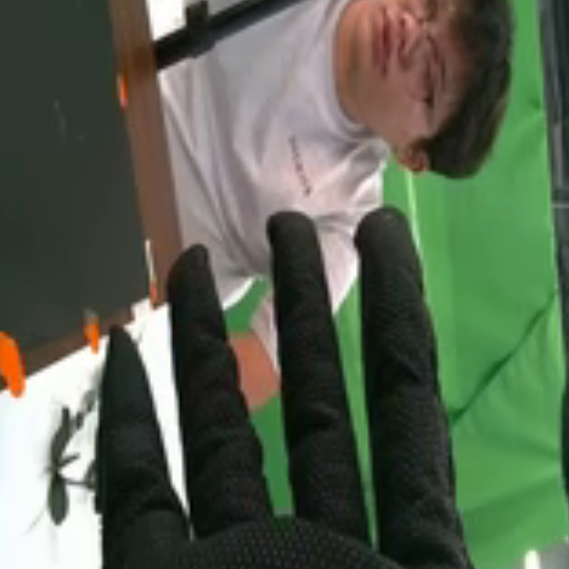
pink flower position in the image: not found
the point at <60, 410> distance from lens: 24 cm
